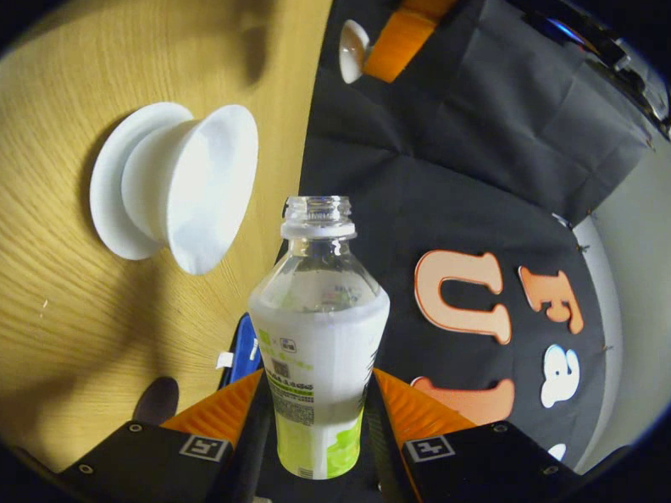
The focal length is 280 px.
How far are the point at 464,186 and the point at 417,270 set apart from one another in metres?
0.456

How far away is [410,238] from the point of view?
700 millimetres

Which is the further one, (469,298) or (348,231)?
(469,298)

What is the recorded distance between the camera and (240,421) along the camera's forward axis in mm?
79

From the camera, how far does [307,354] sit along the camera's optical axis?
8.3 cm

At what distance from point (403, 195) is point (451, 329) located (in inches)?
17.24

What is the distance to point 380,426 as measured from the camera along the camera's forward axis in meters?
0.080

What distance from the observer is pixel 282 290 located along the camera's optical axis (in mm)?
90

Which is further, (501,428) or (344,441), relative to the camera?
(344,441)

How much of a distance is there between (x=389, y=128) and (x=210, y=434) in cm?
92.1

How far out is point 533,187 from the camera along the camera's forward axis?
2.967 feet

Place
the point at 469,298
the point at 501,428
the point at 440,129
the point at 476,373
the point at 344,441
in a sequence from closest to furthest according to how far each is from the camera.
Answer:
the point at 501,428
the point at 344,441
the point at 476,373
the point at 469,298
the point at 440,129

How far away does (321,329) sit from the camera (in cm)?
8.0

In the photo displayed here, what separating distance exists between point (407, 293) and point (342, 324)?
0.570 meters

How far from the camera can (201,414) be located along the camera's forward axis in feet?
0.259

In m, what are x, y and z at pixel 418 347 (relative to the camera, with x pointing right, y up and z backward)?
(0.184, -0.234, -0.541)

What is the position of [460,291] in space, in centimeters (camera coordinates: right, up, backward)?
(32.0, -11.5, -64.1)

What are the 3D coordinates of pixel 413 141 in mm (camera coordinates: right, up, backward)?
(269, 421, -838)

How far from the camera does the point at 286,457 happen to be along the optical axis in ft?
0.389

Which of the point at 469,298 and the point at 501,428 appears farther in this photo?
the point at 469,298

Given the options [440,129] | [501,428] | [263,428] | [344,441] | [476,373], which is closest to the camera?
[501,428]

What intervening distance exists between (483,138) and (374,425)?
101.5 cm

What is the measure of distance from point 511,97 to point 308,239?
1.039 m
